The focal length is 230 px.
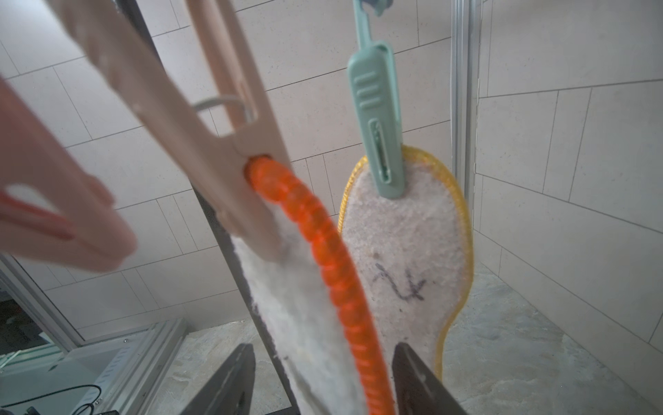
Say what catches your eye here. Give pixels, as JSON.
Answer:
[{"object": "mint clip", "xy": [381, 143]}, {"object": "peach clip", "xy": [234, 117]}]

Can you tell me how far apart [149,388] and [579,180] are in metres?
0.793

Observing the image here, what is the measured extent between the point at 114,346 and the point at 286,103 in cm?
71.9

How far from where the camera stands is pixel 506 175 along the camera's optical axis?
0.402 meters

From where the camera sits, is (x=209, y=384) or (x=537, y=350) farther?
(x=537, y=350)

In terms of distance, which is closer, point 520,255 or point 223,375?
point 223,375

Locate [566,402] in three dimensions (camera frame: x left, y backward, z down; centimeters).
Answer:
(-30.9, -29.1, 21.3)

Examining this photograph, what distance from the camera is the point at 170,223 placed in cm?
53.9

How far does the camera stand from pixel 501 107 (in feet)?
1.257

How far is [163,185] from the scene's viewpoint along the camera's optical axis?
0.510 m

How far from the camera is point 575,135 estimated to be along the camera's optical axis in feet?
0.942

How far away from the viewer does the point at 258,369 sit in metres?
0.442

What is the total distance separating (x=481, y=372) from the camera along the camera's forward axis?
34.4cm

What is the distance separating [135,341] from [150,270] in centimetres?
18.4

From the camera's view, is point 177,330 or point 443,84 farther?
point 177,330

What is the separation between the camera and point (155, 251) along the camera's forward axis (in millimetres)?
563

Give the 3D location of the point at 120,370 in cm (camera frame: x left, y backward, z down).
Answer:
(45.5, -52.4, 31.6)

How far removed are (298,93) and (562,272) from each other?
20.25 inches
